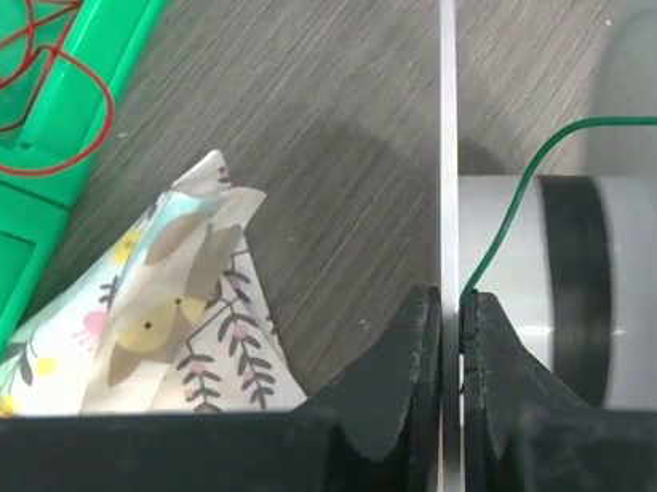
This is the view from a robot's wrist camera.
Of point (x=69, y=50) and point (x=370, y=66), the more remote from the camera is point (x=370, y=66).
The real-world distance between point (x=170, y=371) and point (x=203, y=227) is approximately 6.2 cm.
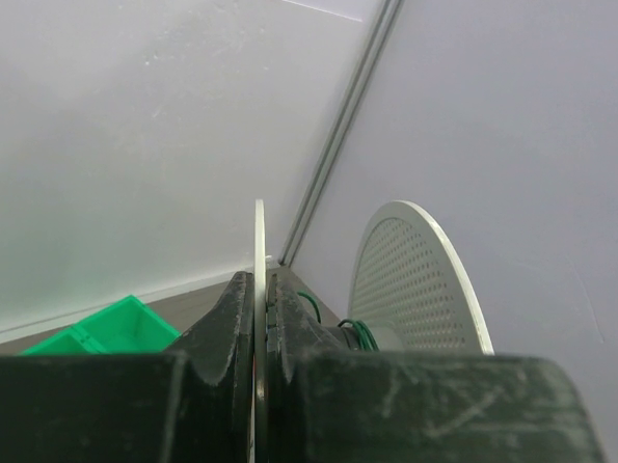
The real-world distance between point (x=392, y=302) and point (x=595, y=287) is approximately 63.7 cm.
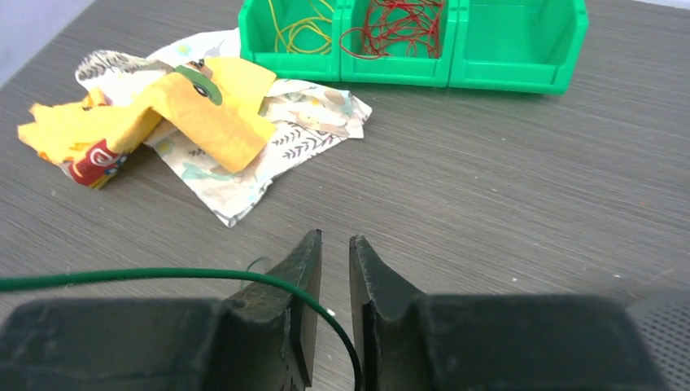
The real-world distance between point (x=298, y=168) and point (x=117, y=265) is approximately 21.7 cm.
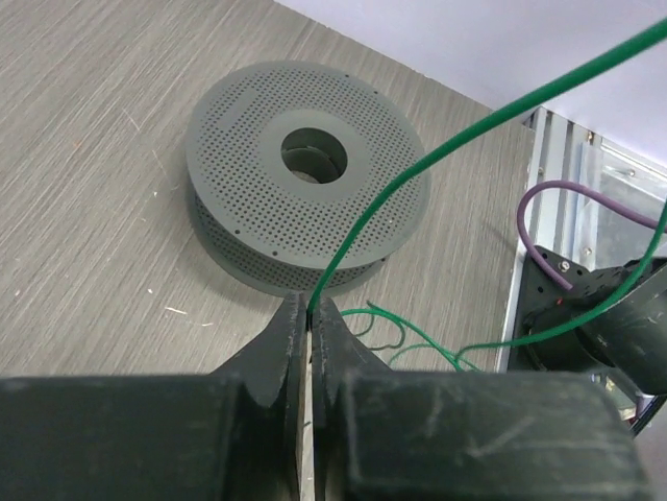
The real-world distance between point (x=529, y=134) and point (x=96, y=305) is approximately 50.3 cm.
